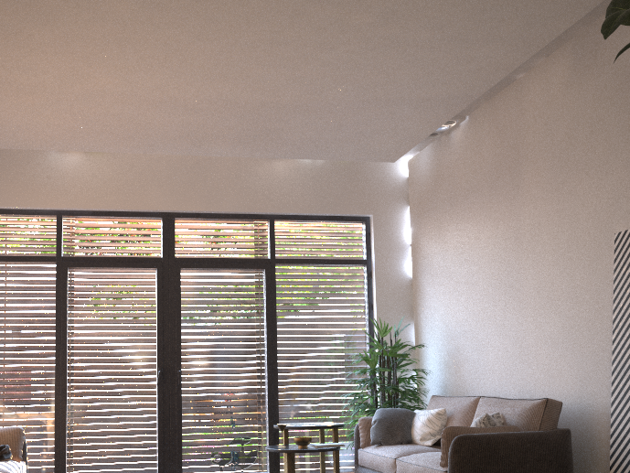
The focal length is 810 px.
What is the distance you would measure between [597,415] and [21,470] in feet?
14.5

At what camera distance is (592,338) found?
5.81m

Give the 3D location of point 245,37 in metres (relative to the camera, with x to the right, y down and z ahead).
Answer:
(-0.48, -1.36, 5.65)

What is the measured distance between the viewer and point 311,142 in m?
8.12

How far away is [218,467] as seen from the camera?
844 centimetres

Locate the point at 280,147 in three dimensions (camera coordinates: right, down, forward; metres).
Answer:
(-0.36, -0.89, 8.27)

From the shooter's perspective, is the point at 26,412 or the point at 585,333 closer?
the point at 585,333

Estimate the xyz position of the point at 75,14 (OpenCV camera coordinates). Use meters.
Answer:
(-1.53, -1.41, 5.19)

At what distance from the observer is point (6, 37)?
5484 mm

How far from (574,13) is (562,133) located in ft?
3.46

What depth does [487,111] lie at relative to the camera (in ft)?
24.6

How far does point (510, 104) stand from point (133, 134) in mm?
3422

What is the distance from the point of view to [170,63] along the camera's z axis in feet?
19.8

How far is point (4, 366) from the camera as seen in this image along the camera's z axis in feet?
26.5

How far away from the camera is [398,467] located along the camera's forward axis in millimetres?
6384

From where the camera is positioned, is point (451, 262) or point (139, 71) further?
point (451, 262)

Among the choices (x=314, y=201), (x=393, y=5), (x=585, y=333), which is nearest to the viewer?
(x=393, y=5)

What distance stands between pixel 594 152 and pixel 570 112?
471 millimetres

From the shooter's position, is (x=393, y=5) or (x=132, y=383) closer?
(x=393, y=5)

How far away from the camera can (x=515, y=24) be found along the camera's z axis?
18.5ft

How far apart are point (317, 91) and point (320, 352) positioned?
3304 mm

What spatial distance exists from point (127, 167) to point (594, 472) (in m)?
5.45

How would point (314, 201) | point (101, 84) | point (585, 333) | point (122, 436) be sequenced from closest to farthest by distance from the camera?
point (585, 333) → point (101, 84) → point (122, 436) → point (314, 201)
